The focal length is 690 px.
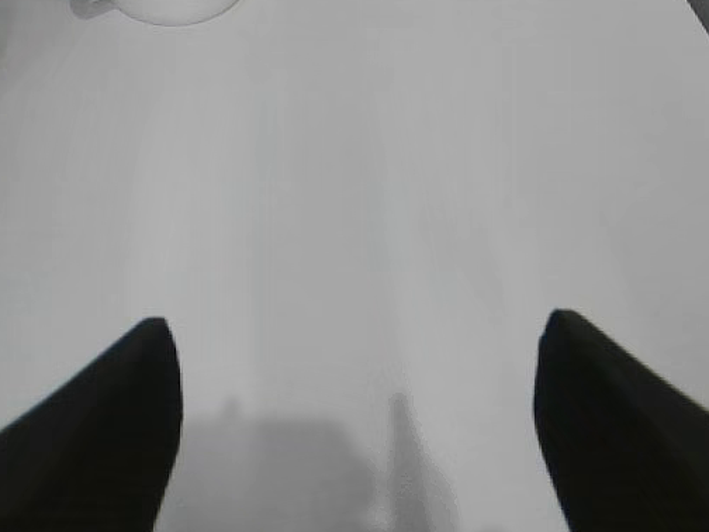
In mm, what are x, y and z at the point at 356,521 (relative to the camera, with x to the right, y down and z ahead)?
(1, 93, 259)

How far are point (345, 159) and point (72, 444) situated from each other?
279 millimetres

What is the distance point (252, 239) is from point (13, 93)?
0.536 feet

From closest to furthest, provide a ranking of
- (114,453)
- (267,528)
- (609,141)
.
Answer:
1. (114,453)
2. (267,528)
3. (609,141)

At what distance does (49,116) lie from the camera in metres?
0.362

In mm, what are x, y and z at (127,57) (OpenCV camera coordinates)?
(-128, -118, 387)

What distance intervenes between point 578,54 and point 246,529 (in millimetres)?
310

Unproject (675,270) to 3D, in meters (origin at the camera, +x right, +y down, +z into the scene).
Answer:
(0.149, 0.002, 0.318)

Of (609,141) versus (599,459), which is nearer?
(599,459)

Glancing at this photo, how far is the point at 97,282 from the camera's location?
309 mm

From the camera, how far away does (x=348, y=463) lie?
0.884 ft

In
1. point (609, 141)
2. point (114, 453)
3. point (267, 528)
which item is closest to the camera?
point (114, 453)

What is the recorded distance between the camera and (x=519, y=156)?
0.353m

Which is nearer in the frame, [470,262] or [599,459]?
[599,459]

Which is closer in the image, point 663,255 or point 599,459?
point 599,459

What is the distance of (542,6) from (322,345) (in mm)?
264

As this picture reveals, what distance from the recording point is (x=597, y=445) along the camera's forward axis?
0.096 metres

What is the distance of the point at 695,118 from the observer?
0.370 metres

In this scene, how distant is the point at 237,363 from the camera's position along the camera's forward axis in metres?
0.290

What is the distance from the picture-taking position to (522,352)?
295mm

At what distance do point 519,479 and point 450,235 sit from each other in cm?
11.3

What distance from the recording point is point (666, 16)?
16.38 inches

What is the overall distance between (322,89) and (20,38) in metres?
0.177
